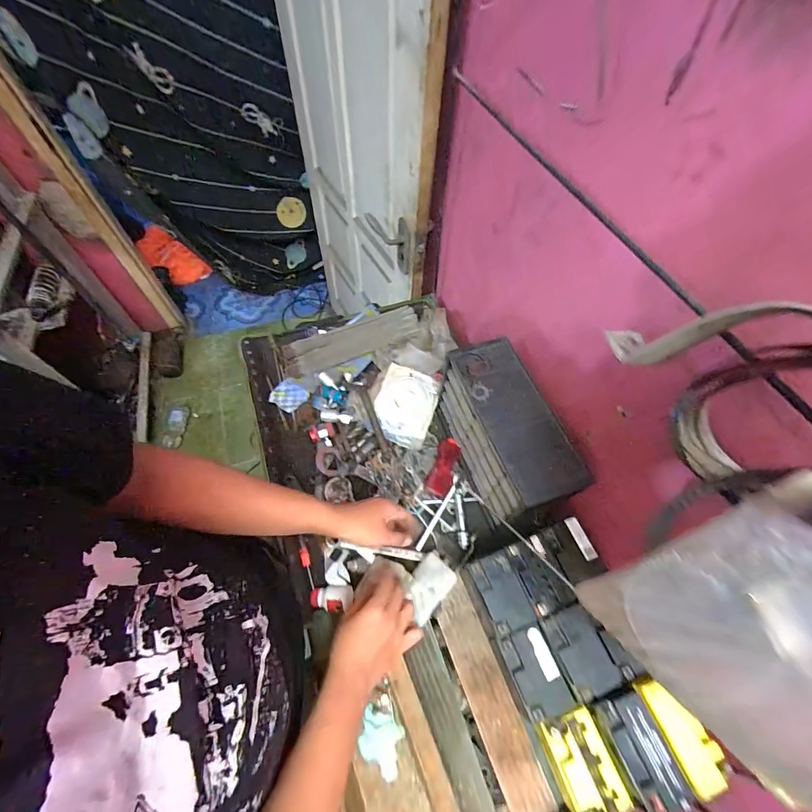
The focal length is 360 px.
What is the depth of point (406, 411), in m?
0.777
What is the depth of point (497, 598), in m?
0.573
